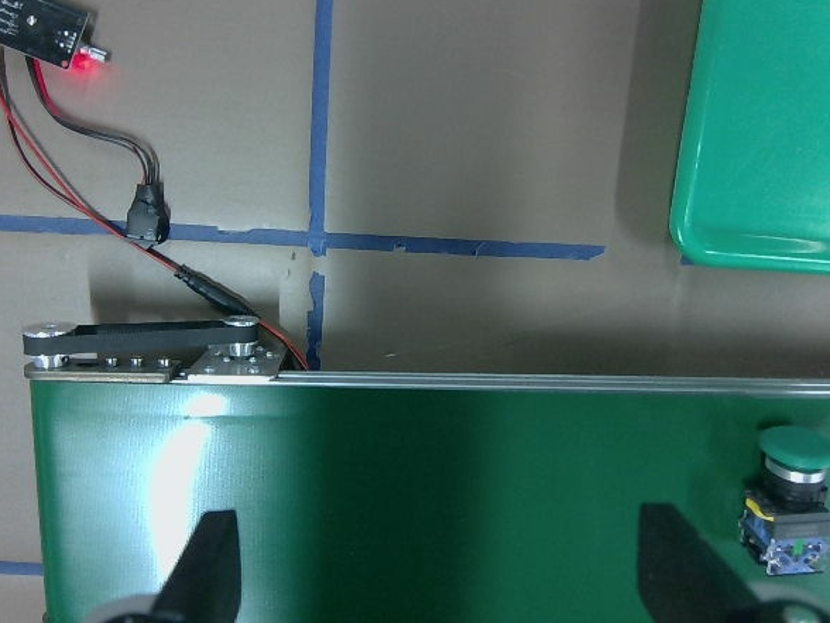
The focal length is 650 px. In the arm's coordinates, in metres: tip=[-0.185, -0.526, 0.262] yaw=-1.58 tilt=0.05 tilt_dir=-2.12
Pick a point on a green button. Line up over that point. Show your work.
Green button: at (796, 447)
Spot straight below the gripper: (387, 318)
Error right in the image ≈ 0.220 m
Error up in the image ≈ -0.062 m
Image right, in the arm's axes = (cos(yaw), sin(yaw)) = (cos(-1.58), sin(-1.58)) = (-0.009, -1.000)
Image up, in the arm's axes = (-sin(yaw), cos(yaw)) = (1.000, -0.009)
Move = error right · image right + error up · image up = 0.220 · (-0.009, -1.000) + (-0.062) · (1.000, -0.009) = (-0.064, -0.219) m
Target = tip + move = (-0.185, -0.526) + (-0.064, -0.219) = (-0.249, -0.745) m
Length of the move = √((-0.064)² + (-0.219)²) = 0.228 m
Already lined up (within 0.02 m)? 0.228 ≥ 0.02, so no
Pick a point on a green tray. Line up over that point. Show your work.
Green tray: at (753, 174)
Spot straight below the gripper: (387, 318)
Error right in the image ≈ 0.234 m
Error up in the image ≈ 0.088 m
Image right, in the arm's axes = (cos(yaw), sin(yaw)) = (cos(-1.58), sin(-1.58)) = (-0.009, -1.000)
Image up, in the arm's axes = (-sin(yaw), cos(yaw)) = (1.000, -0.009)
Move = error right · image right + error up · image up = 0.234 · (-0.009, -1.000) + 0.088 · (1.000, -0.009) = (0.086, -0.235) m
Target = tip + move = (-0.185, -0.526) + (0.086, -0.235) = (-0.099, -0.761) m
Length of the move = √(0.086² + (-0.235)²) = 0.250 m
Already lined up (within 0.02 m)? 0.250 ≥ 0.02, so no
